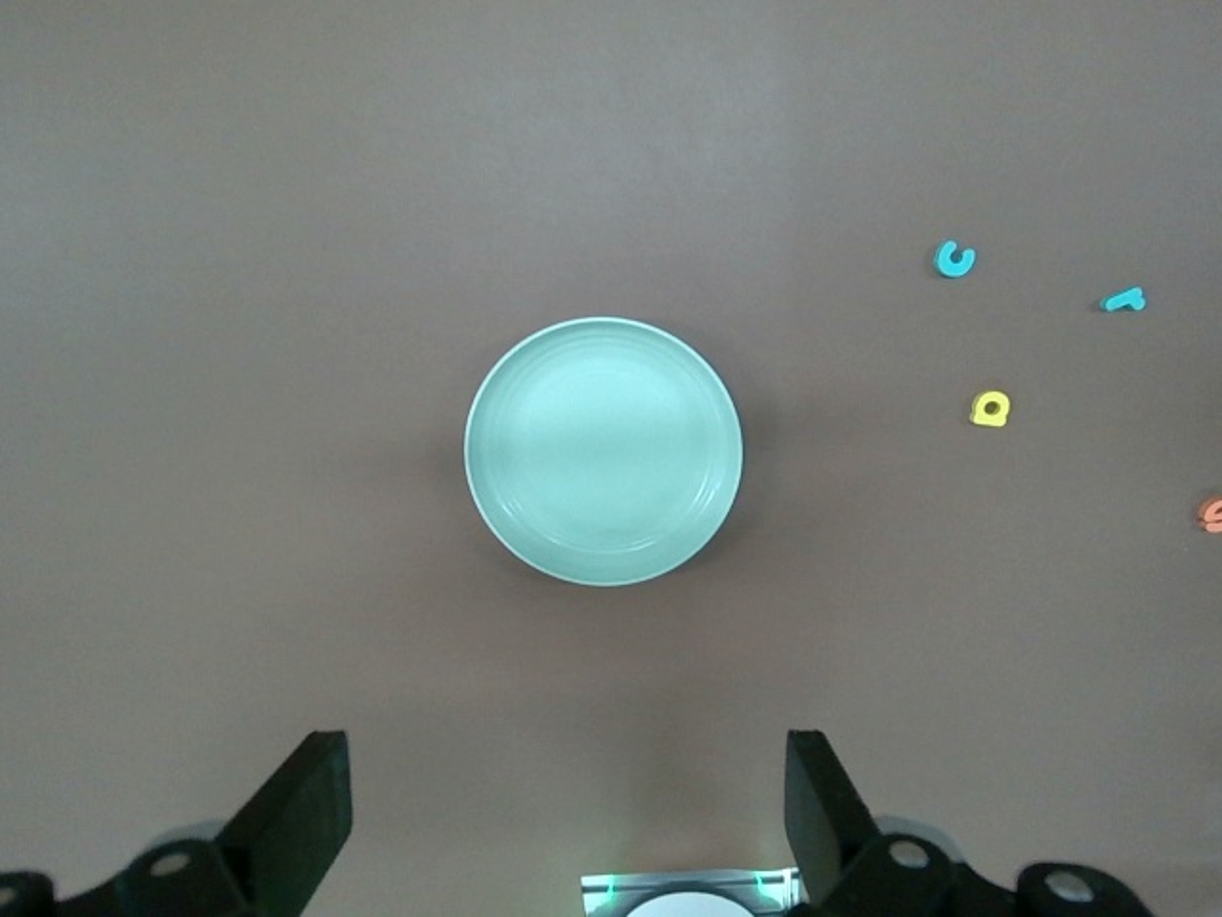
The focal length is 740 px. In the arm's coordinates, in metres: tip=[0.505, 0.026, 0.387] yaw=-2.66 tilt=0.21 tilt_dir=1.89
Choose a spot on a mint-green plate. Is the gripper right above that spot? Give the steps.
Mint-green plate: at (604, 438)
Going straight down, the gripper lands at: (620, 394)
Gap right in the picture ≈ -0.013 m
Gap up in the picture ≈ -0.033 m
Picture right, in the arm's axes = (cos(yaw), sin(yaw)) = (cos(-2.66), sin(-2.66)) = (-0.886, -0.463)
Picture up, in the arm's axes = (-sin(yaw), cos(yaw)) = (0.463, -0.886)
Move = gap right × picture right + gap up × picture up = -0.013 × (-0.886, -0.463) + (-0.033) × (0.463, -0.886) = (-0.004, 0.035) m
New position = tip + move = (0.505, 0.026) + (-0.004, 0.035) = (0.501, 0.061) m
Length of the move = √((-0.004)² + 0.035²) = 0.035 m
Lined up (within 0.02 m)? 0.035 ≥ 0.02, so no
